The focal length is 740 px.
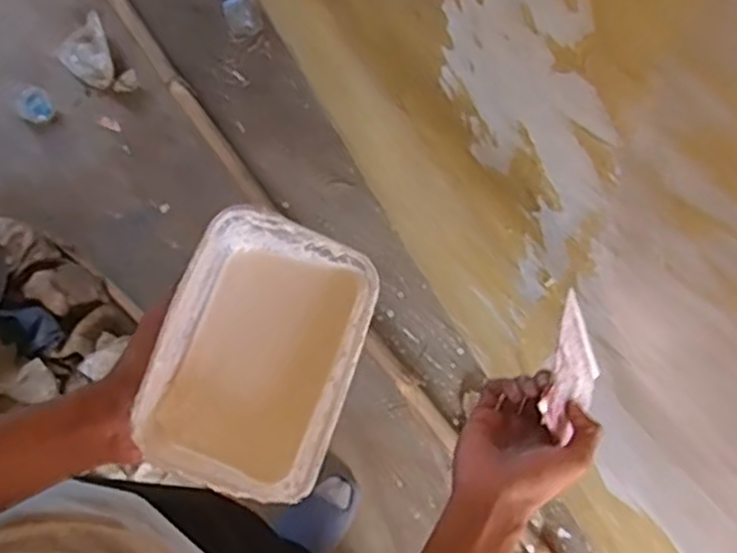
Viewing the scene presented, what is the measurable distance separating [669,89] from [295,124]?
1232mm

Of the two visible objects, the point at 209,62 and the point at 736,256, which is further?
the point at 209,62

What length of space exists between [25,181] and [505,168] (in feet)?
3.933

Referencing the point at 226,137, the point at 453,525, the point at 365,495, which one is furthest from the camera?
the point at 226,137

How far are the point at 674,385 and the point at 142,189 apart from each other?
3.936 feet

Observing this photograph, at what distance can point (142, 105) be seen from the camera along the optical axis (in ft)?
5.137

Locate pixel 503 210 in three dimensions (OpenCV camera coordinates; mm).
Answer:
(137, -67, 752)

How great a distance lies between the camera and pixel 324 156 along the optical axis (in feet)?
5.143

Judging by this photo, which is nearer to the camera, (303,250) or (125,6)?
(303,250)

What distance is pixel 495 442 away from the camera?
1.901 feet

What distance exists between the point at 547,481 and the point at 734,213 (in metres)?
0.244

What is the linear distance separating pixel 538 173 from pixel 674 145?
0.211 meters

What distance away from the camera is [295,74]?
1.560 m

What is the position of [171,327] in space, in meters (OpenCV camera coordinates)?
(-0.120, 0.031, 0.452)

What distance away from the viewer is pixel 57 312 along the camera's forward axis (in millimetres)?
1401

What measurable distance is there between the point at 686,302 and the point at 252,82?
4.006ft

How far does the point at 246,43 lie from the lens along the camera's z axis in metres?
1.583

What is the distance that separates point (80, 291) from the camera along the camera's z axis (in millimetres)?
1417

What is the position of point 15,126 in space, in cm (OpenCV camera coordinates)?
(-74.1, -31.5, 155.6)

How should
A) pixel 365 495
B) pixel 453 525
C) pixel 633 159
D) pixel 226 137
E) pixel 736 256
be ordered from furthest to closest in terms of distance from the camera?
pixel 226 137, pixel 365 495, pixel 453 525, pixel 633 159, pixel 736 256

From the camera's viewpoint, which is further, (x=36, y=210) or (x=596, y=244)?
(x=36, y=210)

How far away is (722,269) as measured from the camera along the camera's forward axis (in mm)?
434

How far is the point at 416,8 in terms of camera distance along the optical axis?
0.655 m
